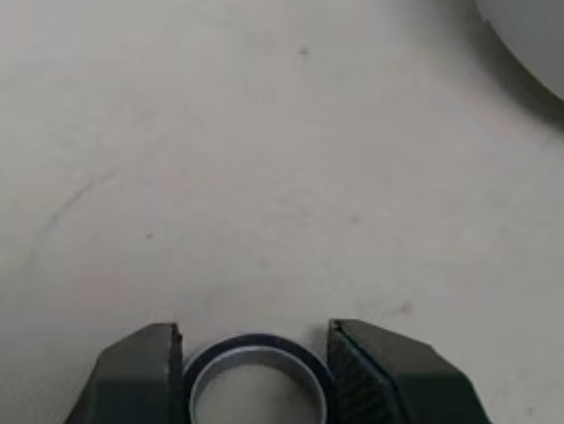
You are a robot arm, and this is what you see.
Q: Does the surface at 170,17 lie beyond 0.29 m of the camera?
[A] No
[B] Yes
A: A
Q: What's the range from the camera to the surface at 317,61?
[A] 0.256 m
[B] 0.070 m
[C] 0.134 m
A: C
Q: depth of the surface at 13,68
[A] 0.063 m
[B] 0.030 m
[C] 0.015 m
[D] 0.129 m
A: D
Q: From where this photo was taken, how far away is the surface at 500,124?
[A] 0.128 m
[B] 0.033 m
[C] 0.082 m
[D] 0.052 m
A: A
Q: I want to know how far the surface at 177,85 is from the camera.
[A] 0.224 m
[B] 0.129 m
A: B
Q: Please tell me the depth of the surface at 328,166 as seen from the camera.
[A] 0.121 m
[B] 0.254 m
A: A
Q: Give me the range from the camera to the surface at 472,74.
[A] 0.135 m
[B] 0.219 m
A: A
